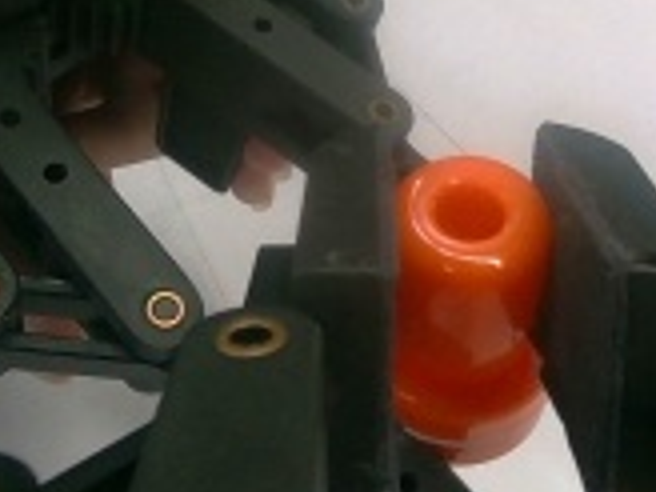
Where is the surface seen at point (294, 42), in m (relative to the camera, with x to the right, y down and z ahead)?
(-0.005, -0.032, 0.136)

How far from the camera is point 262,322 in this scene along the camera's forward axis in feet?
0.212

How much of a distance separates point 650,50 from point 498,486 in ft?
0.645

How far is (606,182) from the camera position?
0.257 feet

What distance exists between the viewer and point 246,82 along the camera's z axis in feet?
0.461

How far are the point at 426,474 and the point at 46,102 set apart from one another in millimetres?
77

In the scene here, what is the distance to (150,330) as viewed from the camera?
0.112 m

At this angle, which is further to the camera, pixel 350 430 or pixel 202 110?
pixel 202 110

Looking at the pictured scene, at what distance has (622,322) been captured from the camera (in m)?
0.069

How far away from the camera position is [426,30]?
35.6 centimetres

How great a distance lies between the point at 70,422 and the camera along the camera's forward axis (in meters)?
0.233

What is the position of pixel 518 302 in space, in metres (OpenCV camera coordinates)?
(0.018, 0.005, 0.083)

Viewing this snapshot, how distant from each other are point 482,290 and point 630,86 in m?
0.252

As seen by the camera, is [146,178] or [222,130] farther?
[146,178]

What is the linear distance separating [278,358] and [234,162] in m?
0.100

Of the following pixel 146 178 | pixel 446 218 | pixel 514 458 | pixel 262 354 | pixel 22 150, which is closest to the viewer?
pixel 262 354

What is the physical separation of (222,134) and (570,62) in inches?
8.21

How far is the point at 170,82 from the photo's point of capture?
0.152 m

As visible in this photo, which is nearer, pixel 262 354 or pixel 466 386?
pixel 262 354

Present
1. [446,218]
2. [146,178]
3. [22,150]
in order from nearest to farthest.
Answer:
[446,218], [22,150], [146,178]

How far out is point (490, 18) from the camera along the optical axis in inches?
14.01

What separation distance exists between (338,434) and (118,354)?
0.053 metres

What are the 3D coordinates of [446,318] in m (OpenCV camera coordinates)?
(0.011, 0.007, 0.085)
